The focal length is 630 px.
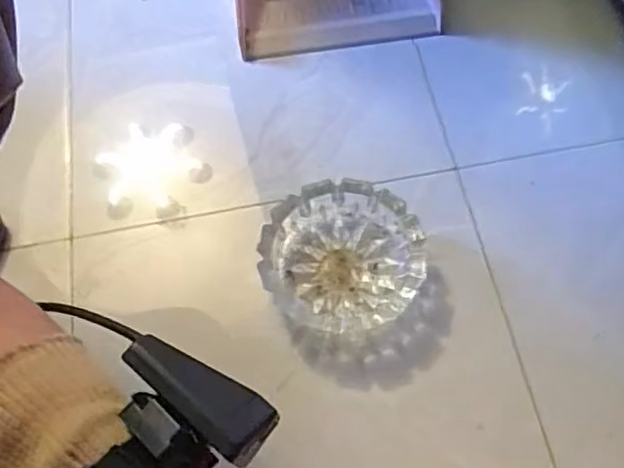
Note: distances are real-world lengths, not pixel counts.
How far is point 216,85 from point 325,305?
0.307 m

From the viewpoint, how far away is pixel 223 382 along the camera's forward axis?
27.0 centimetres

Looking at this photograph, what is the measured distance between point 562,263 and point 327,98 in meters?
0.313

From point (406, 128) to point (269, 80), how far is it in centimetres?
17.6

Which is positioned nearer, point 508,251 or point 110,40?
point 508,251

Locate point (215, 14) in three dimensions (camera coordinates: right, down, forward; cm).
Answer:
(-11.4, -26.2, 76.2)

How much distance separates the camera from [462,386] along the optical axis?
544 millimetres

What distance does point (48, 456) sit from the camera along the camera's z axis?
257 millimetres

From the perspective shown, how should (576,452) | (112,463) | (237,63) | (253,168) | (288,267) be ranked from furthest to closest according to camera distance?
(237,63)
(253,168)
(288,267)
(576,452)
(112,463)

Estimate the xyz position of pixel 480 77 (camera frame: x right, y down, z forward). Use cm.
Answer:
(21.2, -19.6, 78.3)

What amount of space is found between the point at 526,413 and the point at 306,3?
1.866 feet

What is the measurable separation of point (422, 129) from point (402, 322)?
217 mm

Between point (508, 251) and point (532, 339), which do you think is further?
point (508, 251)

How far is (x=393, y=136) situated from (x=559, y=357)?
0.921 ft

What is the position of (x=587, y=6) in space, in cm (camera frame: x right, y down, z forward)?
(46.1, -37.8, 103.6)

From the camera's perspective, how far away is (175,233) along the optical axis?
66.5 cm

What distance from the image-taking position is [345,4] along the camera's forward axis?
80.3 cm

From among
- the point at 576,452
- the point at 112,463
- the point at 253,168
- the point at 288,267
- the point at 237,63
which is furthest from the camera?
the point at 237,63

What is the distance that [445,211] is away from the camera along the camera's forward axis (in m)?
0.656

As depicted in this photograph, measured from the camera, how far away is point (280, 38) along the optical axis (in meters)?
0.778

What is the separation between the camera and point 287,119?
70.3 centimetres

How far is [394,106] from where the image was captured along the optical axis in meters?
0.688
